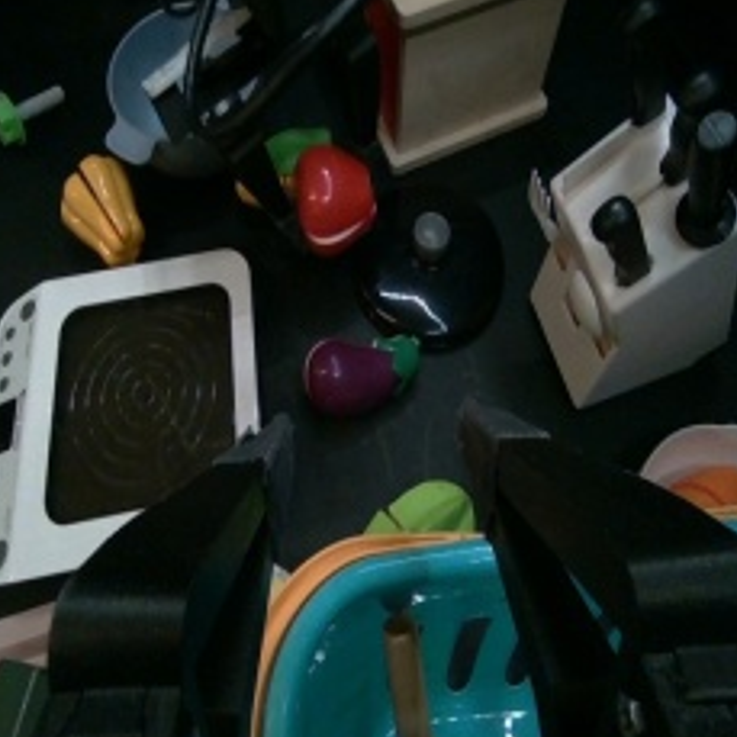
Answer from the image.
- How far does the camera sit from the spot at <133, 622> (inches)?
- 2.7 inches
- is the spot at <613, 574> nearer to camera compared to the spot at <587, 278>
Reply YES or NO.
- YES
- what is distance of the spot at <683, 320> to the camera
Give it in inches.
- 11.9 inches
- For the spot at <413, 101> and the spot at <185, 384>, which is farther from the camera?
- The spot at <413, 101>
